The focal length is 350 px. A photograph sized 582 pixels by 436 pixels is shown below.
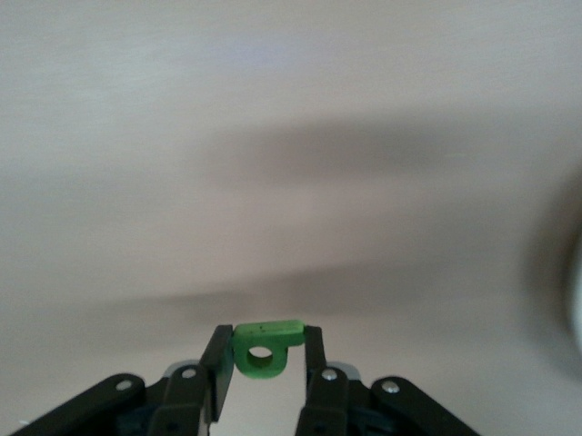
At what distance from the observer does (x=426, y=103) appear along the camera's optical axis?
0.182m

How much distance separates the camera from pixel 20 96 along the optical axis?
0.569ft

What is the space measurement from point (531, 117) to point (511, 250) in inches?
3.01

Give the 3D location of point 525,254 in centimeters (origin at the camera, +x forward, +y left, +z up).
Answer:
(21.0, -14.0, -2.1)

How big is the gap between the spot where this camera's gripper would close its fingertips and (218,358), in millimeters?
37

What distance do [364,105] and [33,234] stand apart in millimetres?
195

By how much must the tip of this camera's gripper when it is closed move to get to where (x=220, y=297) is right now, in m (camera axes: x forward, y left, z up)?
(0.048, 0.033, 0.013)

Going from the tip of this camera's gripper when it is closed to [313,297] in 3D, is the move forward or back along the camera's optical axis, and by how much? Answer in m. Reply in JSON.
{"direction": "forward", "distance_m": 0.050}

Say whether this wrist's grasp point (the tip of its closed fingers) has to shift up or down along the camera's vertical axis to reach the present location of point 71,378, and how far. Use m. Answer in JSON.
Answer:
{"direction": "down", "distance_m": 0.043}

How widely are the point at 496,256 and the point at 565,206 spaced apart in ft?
0.155

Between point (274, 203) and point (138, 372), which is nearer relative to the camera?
point (274, 203)

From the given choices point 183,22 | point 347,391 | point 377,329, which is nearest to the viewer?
point 347,391

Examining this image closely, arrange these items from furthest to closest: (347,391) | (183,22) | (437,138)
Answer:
1. (437,138)
2. (183,22)
3. (347,391)

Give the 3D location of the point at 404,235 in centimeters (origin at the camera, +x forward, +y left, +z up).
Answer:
(20.4, -6.4, -0.9)

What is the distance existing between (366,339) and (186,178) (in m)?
0.148

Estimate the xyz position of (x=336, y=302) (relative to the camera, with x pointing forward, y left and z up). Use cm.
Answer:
(21.6, -2.7, -5.1)

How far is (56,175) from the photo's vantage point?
0.186m

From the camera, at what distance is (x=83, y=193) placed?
18.9 centimetres

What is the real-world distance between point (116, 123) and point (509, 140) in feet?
0.684

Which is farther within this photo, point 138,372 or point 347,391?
point 138,372

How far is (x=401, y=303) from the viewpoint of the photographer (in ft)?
0.715

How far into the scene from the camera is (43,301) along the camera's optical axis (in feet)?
0.681

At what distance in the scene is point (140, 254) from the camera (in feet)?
0.659

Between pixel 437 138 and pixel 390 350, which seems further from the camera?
pixel 390 350

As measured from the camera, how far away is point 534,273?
0.703 ft

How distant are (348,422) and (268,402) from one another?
151 millimetres

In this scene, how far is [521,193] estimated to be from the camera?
0.199 m
